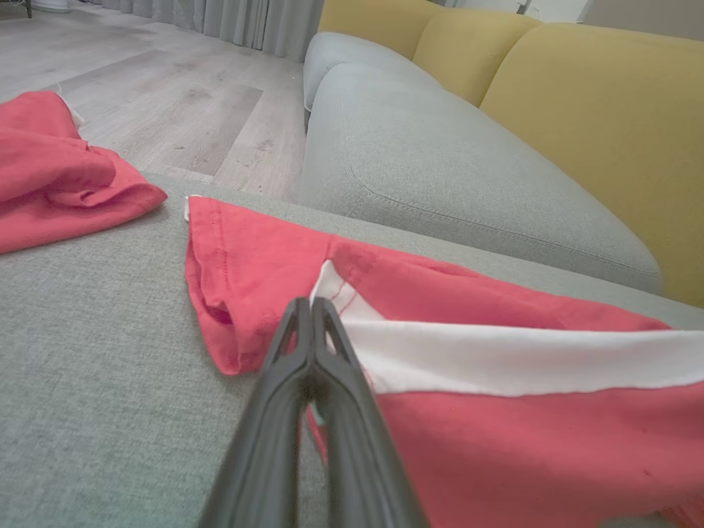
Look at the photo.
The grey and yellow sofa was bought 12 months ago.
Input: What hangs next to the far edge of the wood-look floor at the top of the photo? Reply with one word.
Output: Curtain
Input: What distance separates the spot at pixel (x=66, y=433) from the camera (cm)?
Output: Around 10.3 cm.
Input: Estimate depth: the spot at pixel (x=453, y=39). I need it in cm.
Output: Around 181.6 cm.
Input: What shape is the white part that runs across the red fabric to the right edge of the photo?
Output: A long, narrow band
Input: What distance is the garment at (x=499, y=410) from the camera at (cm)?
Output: Around 13.1 cm.
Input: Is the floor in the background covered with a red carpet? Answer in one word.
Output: No
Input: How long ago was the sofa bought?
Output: The sofa was bought 12 months ago.
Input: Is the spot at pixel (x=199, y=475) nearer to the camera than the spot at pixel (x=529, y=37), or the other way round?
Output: The spot at pixel (x=199, y=475).
